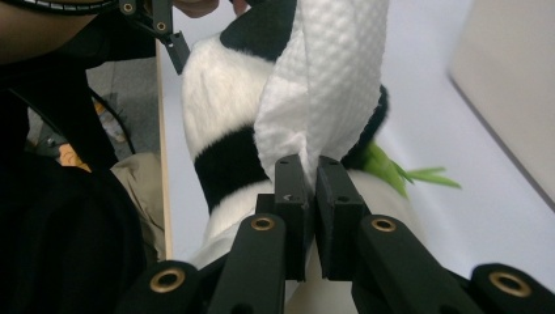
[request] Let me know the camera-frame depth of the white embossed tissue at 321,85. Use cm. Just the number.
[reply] 8.8
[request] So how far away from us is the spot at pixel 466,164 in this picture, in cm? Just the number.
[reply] 26.5
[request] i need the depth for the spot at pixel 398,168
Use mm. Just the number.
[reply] 268
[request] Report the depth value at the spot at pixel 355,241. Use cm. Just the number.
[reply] 7.3
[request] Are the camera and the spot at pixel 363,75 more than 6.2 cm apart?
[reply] yes
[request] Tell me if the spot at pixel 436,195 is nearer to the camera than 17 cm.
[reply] no
